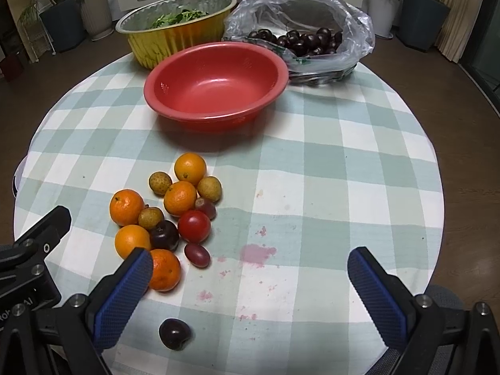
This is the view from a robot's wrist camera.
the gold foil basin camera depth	33.2 cm
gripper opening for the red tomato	3.2 cm
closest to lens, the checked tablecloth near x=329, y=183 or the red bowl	the checked tablecloth
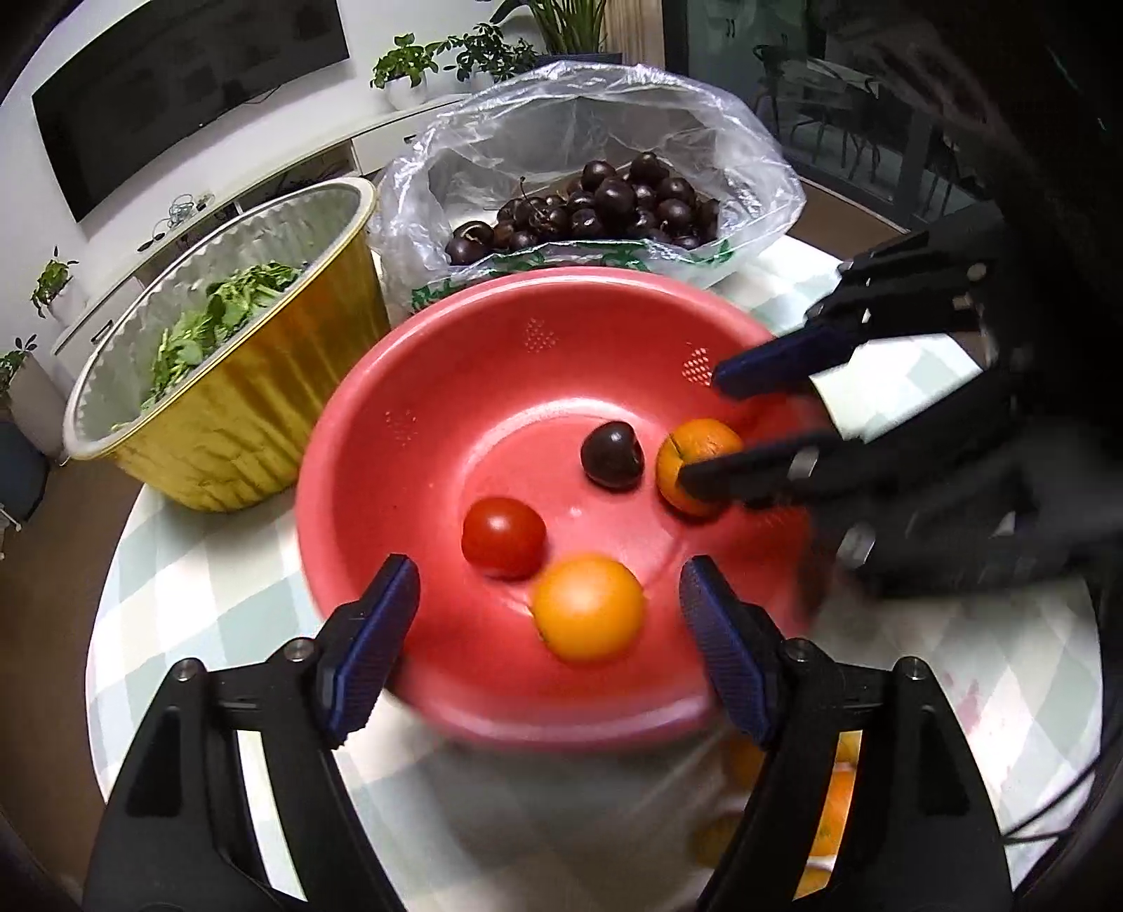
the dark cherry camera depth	17.9 cm
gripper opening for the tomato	3.3 cm
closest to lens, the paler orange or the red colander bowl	the paler orange
